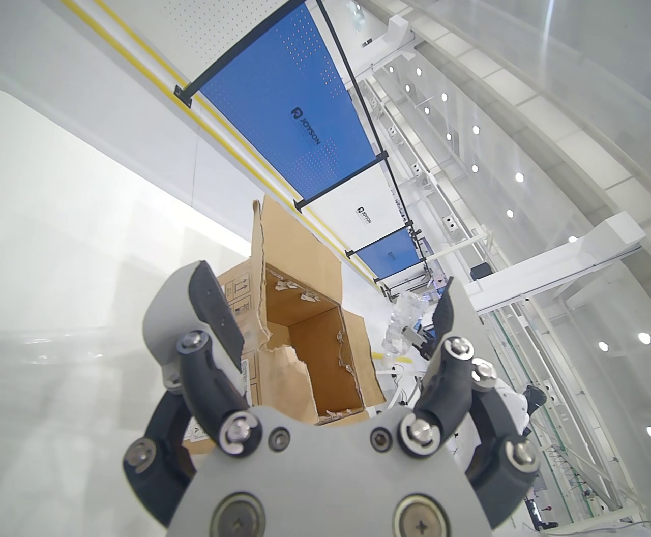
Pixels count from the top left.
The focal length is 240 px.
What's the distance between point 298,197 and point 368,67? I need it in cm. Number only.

808

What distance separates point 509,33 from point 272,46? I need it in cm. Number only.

868

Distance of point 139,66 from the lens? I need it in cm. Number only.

141

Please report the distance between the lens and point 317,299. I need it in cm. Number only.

55

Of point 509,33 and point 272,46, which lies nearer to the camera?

point 272,46

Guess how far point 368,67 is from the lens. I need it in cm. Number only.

803

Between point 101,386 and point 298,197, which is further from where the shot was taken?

point 298,197

